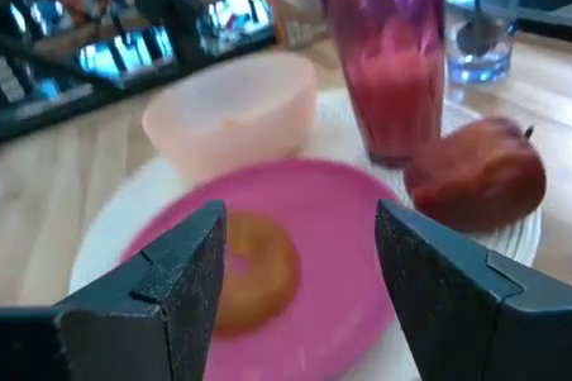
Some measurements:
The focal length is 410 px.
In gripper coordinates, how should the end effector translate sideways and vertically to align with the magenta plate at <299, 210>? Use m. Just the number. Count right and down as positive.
(0.009, 0.094)

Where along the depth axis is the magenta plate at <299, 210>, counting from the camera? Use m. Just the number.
0.310

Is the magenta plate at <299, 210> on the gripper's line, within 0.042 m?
No.

